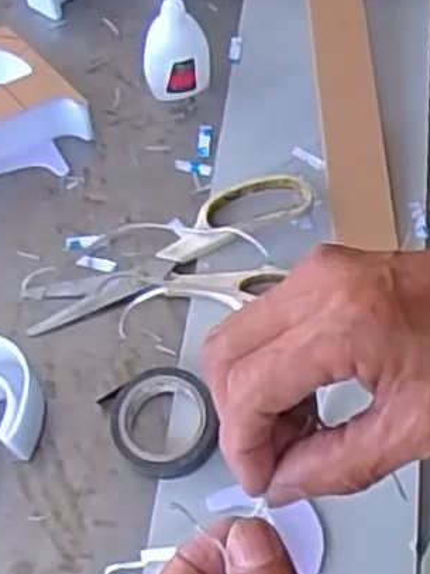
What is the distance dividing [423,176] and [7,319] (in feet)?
0.913

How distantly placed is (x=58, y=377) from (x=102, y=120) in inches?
7.17

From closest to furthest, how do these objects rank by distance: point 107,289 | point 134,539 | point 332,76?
point 134,539 < point 107,289 < point 332,76

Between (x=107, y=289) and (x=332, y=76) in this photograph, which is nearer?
(x=107, y=289)

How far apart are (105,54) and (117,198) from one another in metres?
0.122

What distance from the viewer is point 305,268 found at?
306 mm

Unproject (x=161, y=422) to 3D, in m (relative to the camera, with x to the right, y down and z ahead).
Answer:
(-0.030, 0.076, 0.507)

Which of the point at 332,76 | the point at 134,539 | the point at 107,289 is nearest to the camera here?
the point at 134,539

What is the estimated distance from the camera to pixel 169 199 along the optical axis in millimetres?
571

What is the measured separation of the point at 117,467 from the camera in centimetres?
49.5

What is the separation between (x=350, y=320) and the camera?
280 millimetres

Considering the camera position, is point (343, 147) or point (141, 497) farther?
point (343, 147)

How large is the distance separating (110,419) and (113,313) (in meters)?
0.068

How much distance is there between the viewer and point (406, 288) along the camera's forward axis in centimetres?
28.9

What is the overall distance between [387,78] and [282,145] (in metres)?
0.092

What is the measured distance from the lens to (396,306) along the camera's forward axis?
0.920ft

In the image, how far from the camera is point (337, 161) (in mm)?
578

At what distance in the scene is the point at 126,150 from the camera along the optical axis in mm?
586

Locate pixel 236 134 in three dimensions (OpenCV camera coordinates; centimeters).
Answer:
(1.4, -10.3, 59.0)

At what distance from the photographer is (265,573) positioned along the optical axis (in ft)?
0.996

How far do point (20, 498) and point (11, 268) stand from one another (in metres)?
0.140

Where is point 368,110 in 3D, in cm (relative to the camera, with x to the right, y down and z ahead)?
(10.4, -11.9, 58.9)
